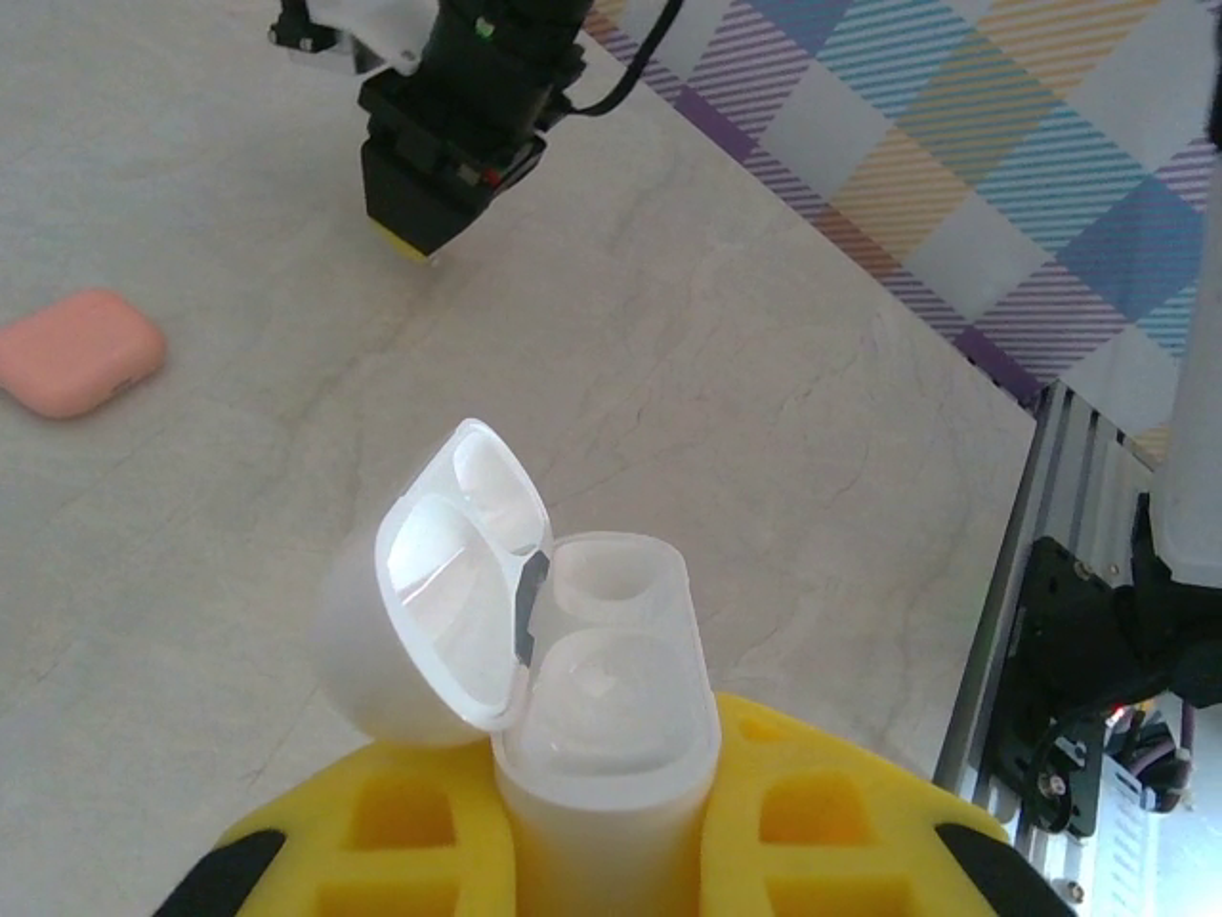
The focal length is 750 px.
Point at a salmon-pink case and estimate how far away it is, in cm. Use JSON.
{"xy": [83, 348], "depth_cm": 30.3}
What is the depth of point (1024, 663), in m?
0.46
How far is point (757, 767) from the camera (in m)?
0.07
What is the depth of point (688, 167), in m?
0.60
